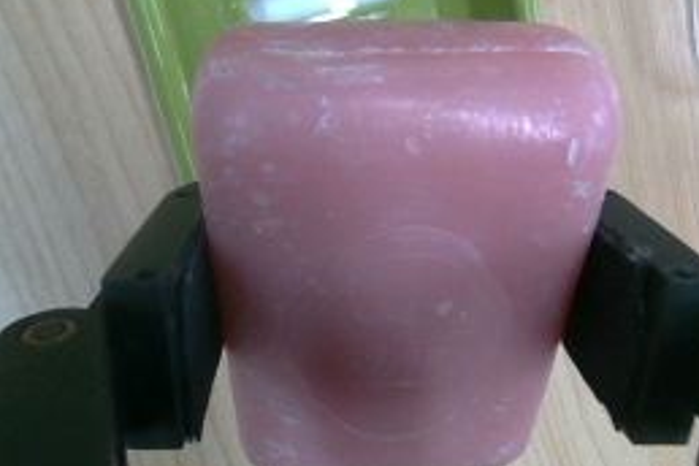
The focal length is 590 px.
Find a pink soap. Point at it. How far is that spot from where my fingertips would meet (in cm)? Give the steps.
Where the fingertips would meet: at (400, 237), depth ≈ 11.2 cm
Pink soap: at (407, 142), depth ≈ 6.5 cm
Forward = object depth − fingertip depth = 6.5 − 11.2 = -4.7 cm
Right of the fingertips ≈ -0.3 cm
Down from the fingertips ≈ -1.3 cm
Distance = √(forward² + right² + down²) = √((-4.7)² + (-0.3)² + (-1.3)²) = 4.9 cm
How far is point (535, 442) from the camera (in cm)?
20.3
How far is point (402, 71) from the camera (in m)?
0.063
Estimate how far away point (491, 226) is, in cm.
7.1
